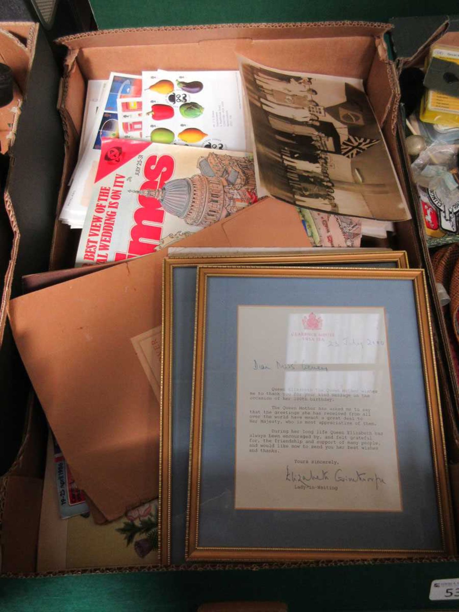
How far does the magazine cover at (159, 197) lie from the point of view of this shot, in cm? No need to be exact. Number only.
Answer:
70
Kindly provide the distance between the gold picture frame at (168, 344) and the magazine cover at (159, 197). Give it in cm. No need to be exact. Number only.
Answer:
20
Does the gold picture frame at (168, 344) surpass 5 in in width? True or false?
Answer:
True.
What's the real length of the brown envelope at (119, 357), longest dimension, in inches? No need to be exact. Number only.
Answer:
14
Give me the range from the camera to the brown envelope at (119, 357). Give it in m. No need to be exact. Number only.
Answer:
0.63
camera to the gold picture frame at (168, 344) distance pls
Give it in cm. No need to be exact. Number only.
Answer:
60
